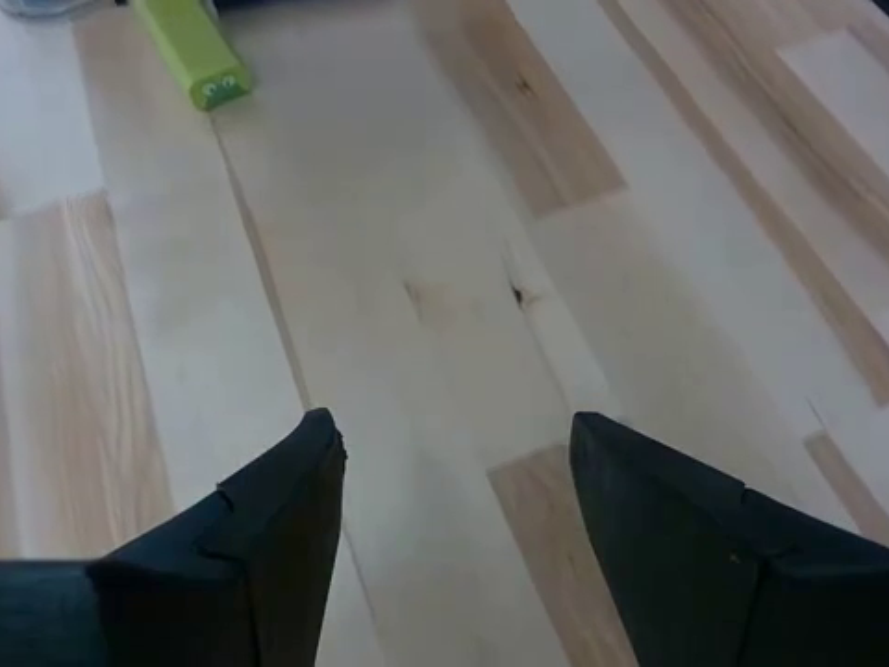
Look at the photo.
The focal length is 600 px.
the green block depth (from camera)	225 mm
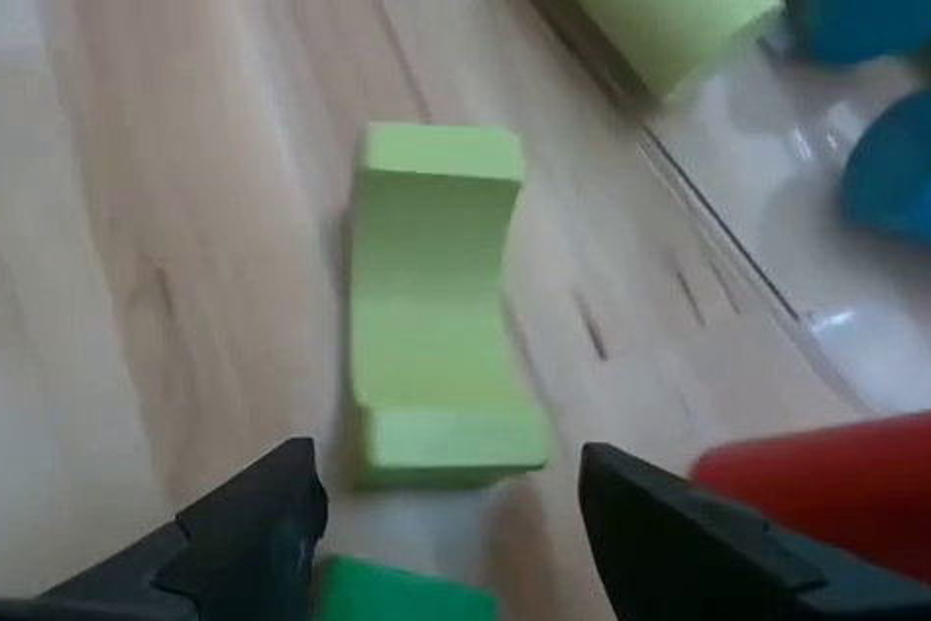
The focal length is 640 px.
the light green block at (438,175) depth (from camera)	116 mm
